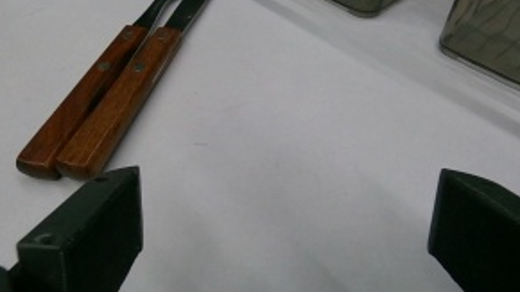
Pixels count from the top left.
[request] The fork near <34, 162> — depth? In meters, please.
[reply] 0.147m
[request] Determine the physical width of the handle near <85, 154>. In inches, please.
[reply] 0.6in
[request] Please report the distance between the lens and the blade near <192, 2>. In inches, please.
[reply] 8.9in
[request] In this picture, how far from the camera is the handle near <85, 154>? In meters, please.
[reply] 0.146m
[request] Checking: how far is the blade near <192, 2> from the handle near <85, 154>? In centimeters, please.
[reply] 12.4cm
